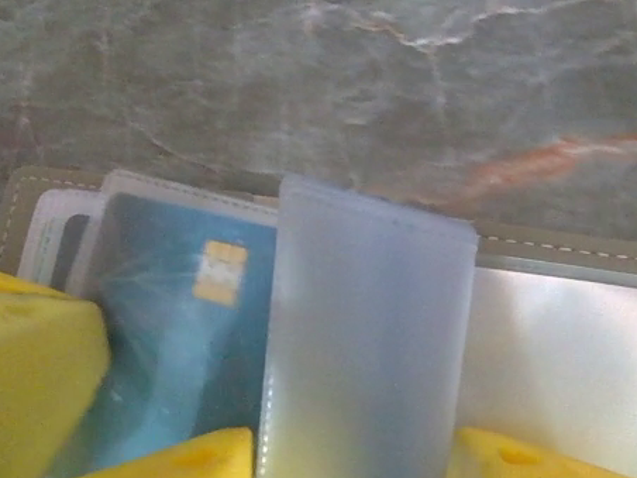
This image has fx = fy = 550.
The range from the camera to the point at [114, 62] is 13 cm.
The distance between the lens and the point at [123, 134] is 13 cm.
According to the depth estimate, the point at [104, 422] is 11 cm from the camera.
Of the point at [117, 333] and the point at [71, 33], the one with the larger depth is the point at [71, 33].
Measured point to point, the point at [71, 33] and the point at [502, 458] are 13 cm apart.
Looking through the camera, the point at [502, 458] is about 8 cm away.
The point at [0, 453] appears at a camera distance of 8 cm.
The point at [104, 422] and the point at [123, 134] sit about 6 cm from each other.
